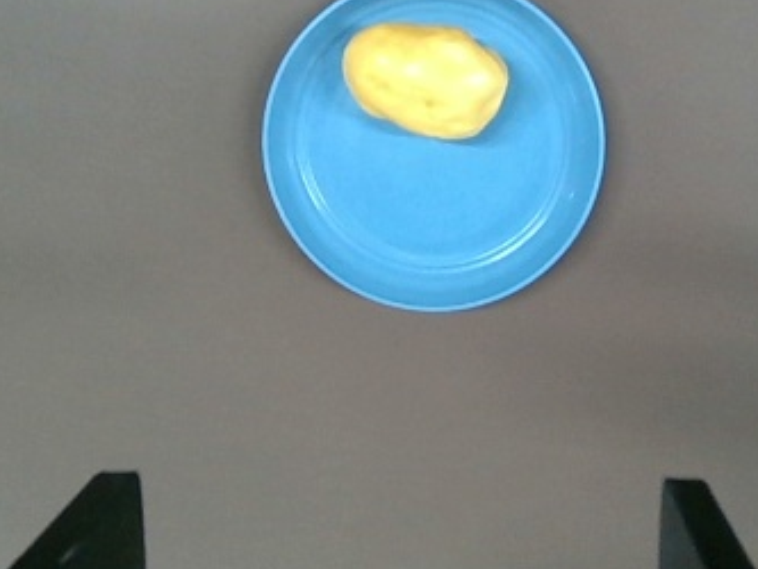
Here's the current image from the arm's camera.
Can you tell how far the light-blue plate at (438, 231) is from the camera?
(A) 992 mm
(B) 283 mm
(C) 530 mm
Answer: (C)
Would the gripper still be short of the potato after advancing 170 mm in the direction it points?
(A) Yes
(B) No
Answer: (A)
